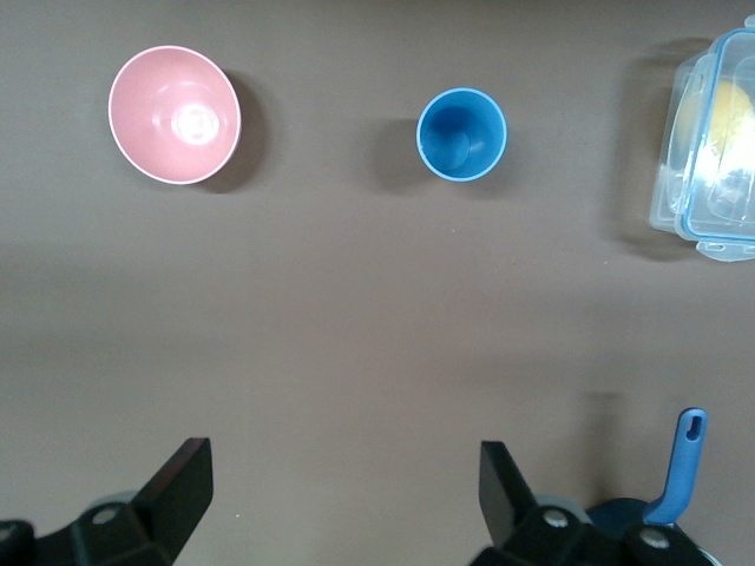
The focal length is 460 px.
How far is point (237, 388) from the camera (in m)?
0.578
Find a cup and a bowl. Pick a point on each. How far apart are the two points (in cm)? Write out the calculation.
Cup: at (463, 130), depth ≈ 50.5 cm
Bowl: at (174, 112), depth ≈ 50.2 cm
Gap in the image plane ≈ 32.1 cm
Depth gap = 50.5 - 50.2 = 0.3 cm
Straight-line distance = √(gap in the image plane² + depth gap²) = √(32.1² + 0.3²) = 32.1 cm
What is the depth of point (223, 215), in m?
0.536
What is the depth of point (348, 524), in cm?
61.7
